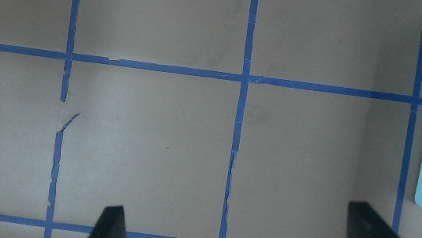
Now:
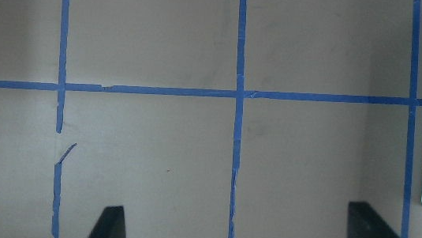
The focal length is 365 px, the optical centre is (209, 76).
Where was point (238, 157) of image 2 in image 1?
[238, 141]
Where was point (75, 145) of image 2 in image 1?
[78, 115]
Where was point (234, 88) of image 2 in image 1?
[240, 72]
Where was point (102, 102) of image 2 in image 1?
[108, 75]
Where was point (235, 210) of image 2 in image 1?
[230, 192]
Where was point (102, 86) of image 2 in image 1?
[109, 59]
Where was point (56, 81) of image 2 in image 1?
[64, 50]
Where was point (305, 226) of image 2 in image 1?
[298, 213]
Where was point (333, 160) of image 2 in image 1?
[331, 151]
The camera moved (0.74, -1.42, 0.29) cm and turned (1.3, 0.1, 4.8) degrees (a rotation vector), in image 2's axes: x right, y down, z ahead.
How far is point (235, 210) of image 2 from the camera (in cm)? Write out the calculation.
Match in image 1: (230, 192)
Lens distortion: small
Corrected for the turn = (230, 192) rotated by (-1.3, -0.1, -4.8) degrees = (240, 199)
Disparity in y = 199 - 210 = -11 px
Pixels from centre = 199 - 76 = 123 px
Depth = (focal length · move down - pixels from centre · move ahead) / disparity = (365 · (-1.42) - 123 · 0.29) / (-11) = (-518.3 - 35.67) / (-11) = -553.97 / (-11) = 50.4 cm
